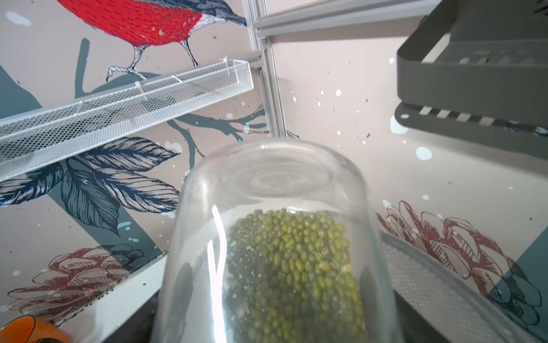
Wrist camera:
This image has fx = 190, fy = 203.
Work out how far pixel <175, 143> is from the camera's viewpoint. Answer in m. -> around 0.489 meters
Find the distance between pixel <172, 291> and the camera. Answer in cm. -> around 7.9 centimeters
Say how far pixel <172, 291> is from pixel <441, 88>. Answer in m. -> around 0.202 meters
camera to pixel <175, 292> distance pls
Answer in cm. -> around 8.2 centimeters
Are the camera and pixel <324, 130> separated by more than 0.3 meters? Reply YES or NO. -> YES
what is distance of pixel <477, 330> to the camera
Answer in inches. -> around 4.5 inches
